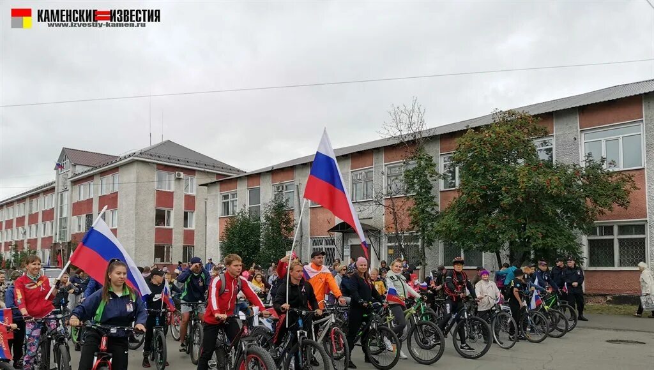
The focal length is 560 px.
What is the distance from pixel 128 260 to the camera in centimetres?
814

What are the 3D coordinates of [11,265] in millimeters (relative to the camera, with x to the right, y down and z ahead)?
(-30451, 7790, 54156)

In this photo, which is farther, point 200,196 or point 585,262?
point 200,196

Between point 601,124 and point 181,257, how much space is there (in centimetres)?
3331

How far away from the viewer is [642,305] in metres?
16.2

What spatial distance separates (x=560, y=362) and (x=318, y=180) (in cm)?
520

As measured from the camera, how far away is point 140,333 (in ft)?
19.5

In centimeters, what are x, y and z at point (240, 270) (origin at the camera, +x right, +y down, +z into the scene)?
(-112, 110, 724)

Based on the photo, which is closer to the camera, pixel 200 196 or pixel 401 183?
pixel 401 183

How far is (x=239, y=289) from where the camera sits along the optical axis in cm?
730

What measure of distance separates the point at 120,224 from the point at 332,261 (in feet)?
70.4

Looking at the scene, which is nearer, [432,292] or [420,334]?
[420,334]

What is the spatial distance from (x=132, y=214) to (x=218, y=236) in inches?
342

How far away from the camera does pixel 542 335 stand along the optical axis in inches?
466

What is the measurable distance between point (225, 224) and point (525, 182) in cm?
2291

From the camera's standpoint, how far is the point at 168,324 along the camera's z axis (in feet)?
41.9

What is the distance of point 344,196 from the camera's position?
32.3 feet

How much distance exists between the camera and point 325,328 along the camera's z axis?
8.22 metres

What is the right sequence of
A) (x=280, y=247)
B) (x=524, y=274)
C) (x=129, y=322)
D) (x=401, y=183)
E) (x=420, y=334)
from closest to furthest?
(x=129, y=322), (x=420, y=334), (x=524, y=274), (x=401, y=183), (x=280, y=247)

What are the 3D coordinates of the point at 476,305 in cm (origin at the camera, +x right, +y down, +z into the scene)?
(298, 240, 1119)

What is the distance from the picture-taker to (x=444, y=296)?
11547 millimetres

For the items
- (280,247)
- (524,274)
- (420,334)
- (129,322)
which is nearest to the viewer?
(129,322)

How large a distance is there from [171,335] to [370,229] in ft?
47.0
